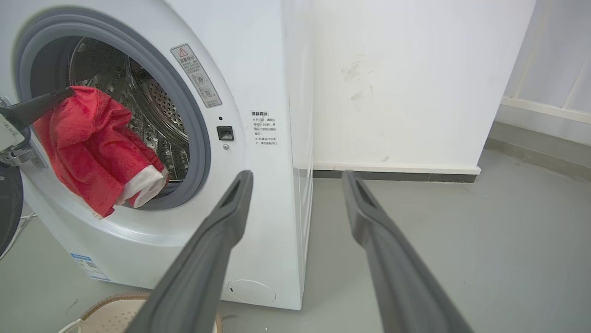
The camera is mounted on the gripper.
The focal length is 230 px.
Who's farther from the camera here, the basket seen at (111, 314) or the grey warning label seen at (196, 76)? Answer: the basket
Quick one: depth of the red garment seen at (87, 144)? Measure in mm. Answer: Close to 297 millimetres.
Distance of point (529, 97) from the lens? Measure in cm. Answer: 110.6 centimetres.
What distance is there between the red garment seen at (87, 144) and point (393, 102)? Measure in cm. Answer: About 86.4 centimetres, straight-line.
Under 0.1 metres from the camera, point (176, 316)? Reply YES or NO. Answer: YES
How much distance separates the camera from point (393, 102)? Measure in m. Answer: It's roughly 0.832 metres from the lens.
